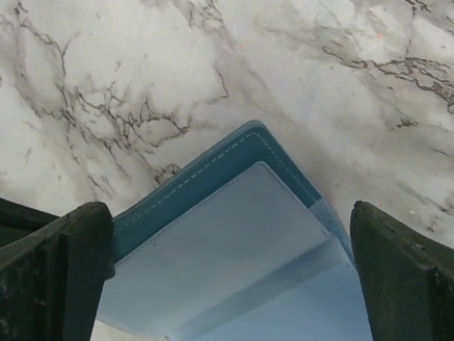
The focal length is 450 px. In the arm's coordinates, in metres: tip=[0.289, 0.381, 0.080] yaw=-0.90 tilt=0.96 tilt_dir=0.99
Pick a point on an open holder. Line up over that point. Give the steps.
Open holder: pixel (217, 246)
Spot straight below the gripper: (242, 208)
Offset right in the image: about -0.012 m
Offset up in the image: about -0.016 m
Image right, in the arm's axes = (cos(yaw), sin(yaw)) = (cos(-0.90), sin(-0.90)) = (0.622, -0.783)
Image up, in the arm's axes = (-sin(yaw), cos(yaw)) = (0.783, 0.622)
Move = offset right * image right + offset up * image up = -0.012 * (0.622, -0.783) + (-0.016) * (0.783, 0.622) = (-0.020, -0.001) m
New position = tip + move = (0.289, 0.381) + (-0.020, -0.001) = (0.269, 0.380) m
Length of the move = sqrt((-0.020)^2 + (-0.001)^2) = 0.02002 m
Lined up to begin with (within 0.02 m)? 0.02002 >= 0.02, so no
